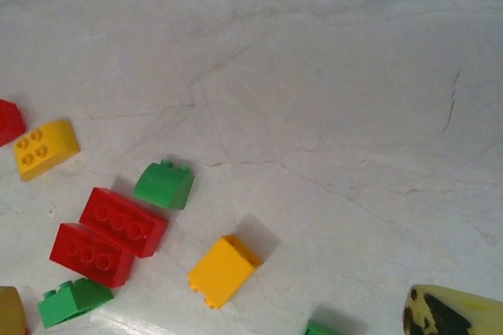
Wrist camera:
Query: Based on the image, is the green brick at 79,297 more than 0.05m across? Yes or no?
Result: no
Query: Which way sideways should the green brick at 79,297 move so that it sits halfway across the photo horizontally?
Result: right
